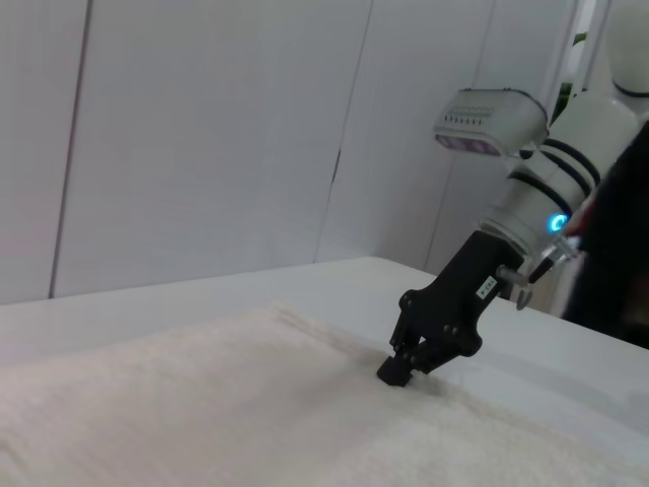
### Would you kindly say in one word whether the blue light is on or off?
On

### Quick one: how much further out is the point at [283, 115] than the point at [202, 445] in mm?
329 mm

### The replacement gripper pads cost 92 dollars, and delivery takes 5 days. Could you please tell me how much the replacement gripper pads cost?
The replacement gripper pads cost 92 dollars.

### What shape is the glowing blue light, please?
A small ring

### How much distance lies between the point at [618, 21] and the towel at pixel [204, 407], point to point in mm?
410 mm

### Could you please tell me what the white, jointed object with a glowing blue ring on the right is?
It is a robot arm with a black gripper on its end.

